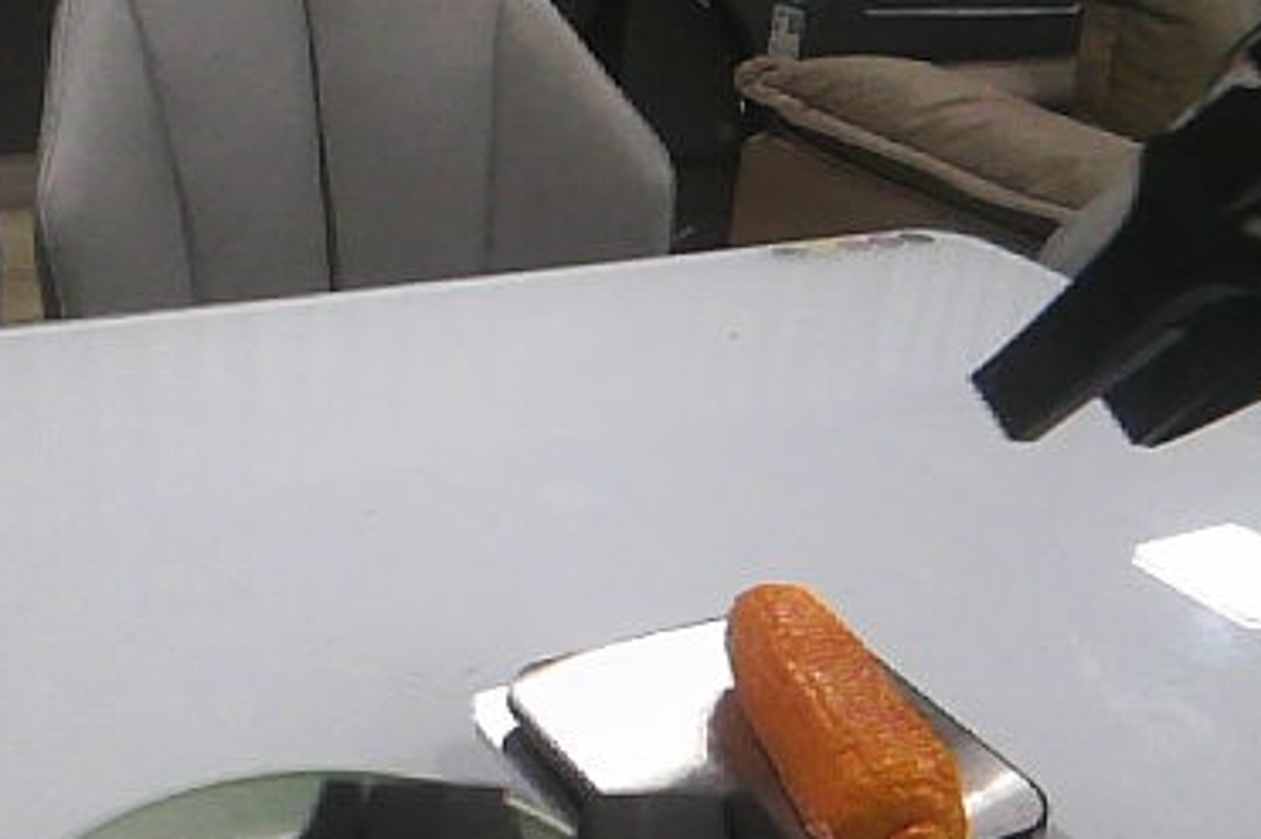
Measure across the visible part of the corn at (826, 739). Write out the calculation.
True size ≈ 4.4 cm
Edges: (775, 767), (905, 698)
Size in the image = sqrt((905 - 775)^2 + (767 - 698)^2) = 147 px
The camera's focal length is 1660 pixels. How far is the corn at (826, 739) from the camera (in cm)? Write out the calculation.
Depth = focal length * true size / size in the image = 1660 * 4.4 / 147 = 49.7 cm
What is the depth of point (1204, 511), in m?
0.818
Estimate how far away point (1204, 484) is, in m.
0.846
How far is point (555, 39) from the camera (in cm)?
127.6
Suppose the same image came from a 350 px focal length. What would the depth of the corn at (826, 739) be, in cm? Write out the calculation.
Depth = focal length * true size / size in the image = 350 * 4.4 / 147 = 10.5 cm
